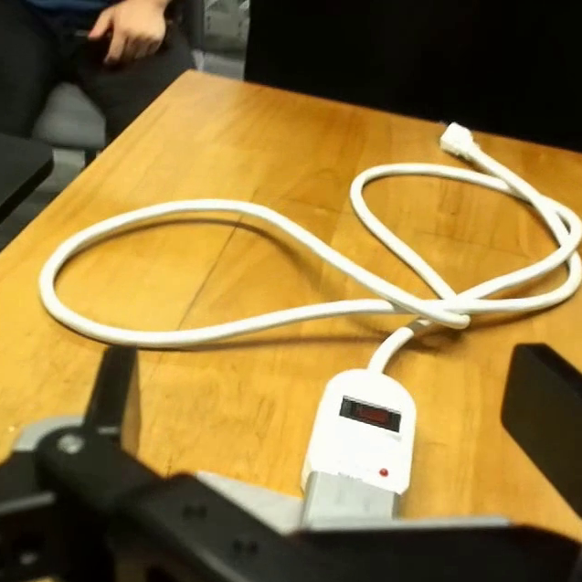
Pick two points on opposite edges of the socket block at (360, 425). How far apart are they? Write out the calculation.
Physical size ≈ 5.3 cm
Edges: (312, 425), (416, 425)
Size in pixels = 416 − 312 = 104 px
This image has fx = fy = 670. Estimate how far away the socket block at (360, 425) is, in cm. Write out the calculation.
Distance = focal length × physical size ÷ size in pixels = 670 × 5.3 ÷ 104 = 34.1 cm
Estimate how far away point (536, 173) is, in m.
0.65
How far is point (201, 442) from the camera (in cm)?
37.3
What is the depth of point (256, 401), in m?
0.40
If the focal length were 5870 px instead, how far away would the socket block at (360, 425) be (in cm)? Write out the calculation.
Distance = focal length × physical size ÷ size in pixels = 5870 × 5.3 ÷ 104 = 299.1 cm
